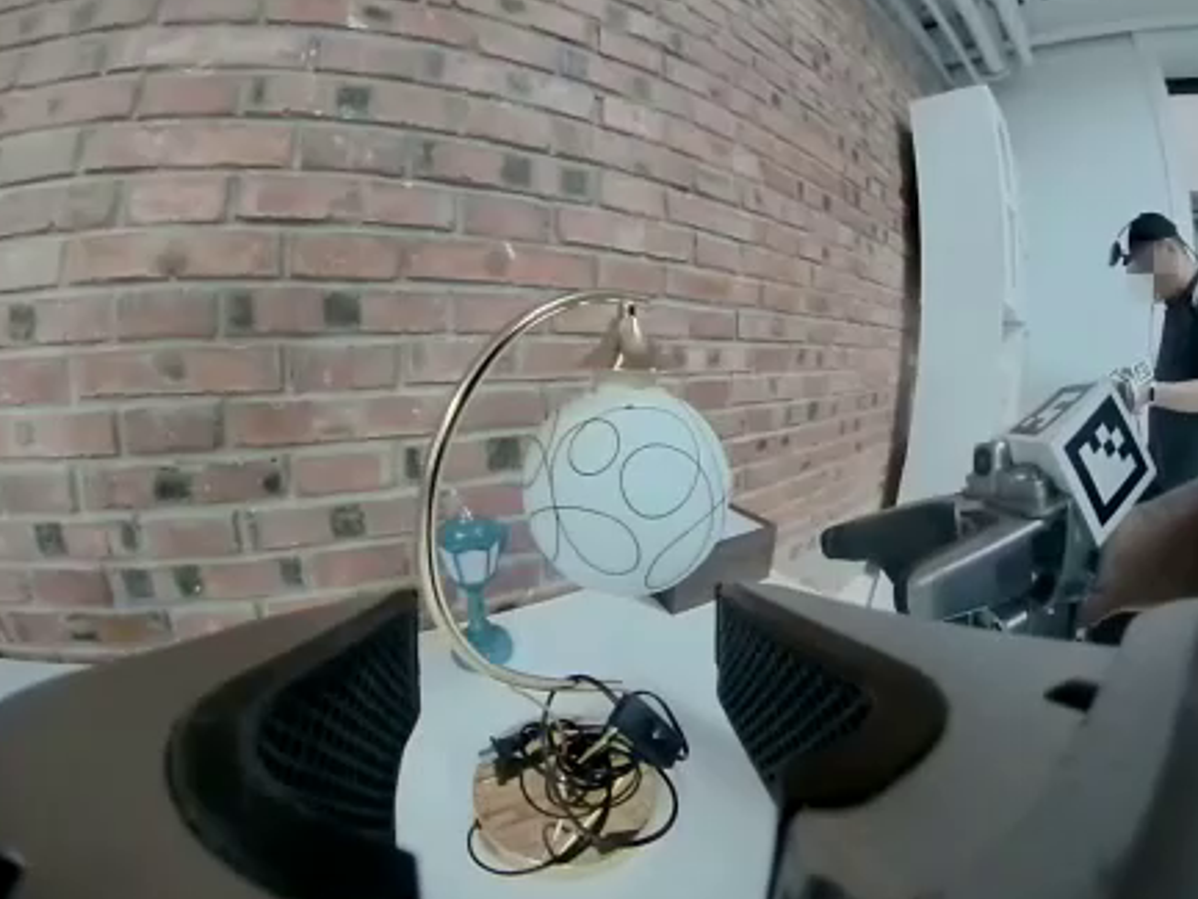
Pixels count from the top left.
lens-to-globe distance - 8.3 inches
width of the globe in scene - 4.6 inches
